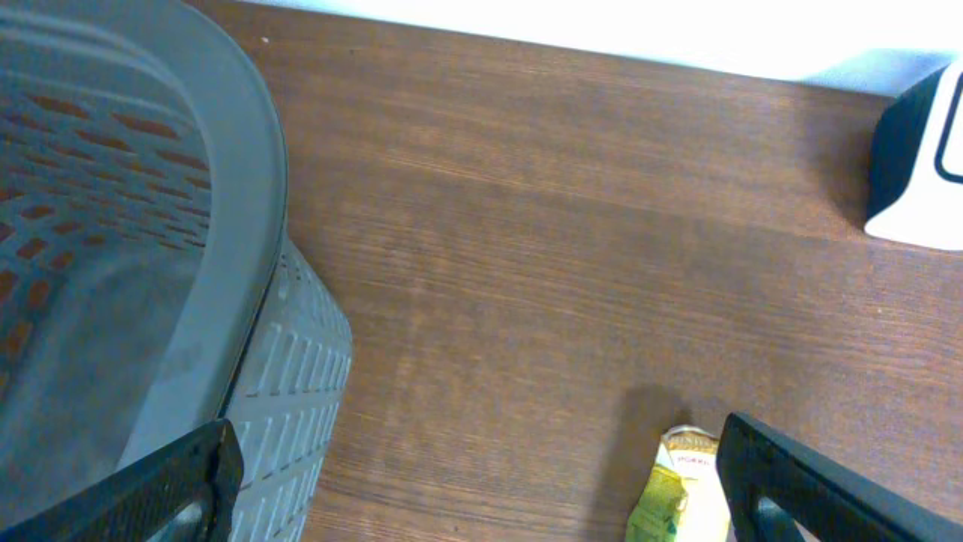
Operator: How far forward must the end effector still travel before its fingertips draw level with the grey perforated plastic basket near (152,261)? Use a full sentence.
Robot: Depth-wise, along the approach, the grey perforated plastic basket near (152,261) lies in front of the fingers by 0.280 m.
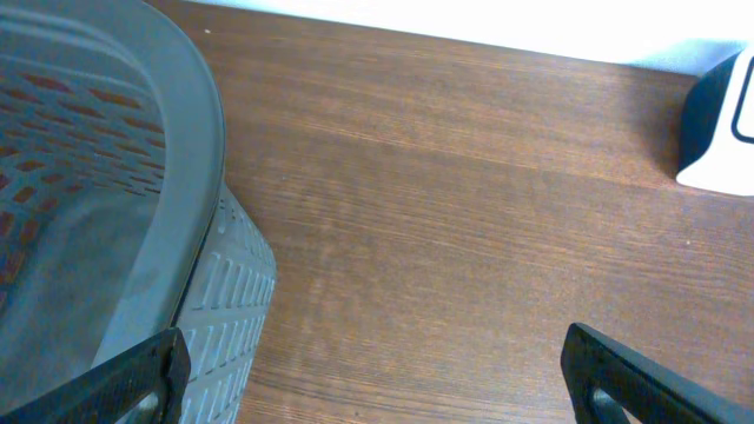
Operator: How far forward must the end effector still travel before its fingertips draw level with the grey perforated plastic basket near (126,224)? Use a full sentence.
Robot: Depth-wise, along the approach, the grey perforated plastic basket near (126,224) lies in front of the fingers by 0.268 m.
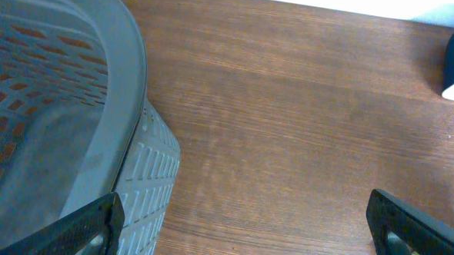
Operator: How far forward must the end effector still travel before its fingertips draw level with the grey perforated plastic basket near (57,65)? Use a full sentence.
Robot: Depth-wise, along the approach, the grey perforated plastic basket near (57,65) lies in front of the fingers by 0.191 m.
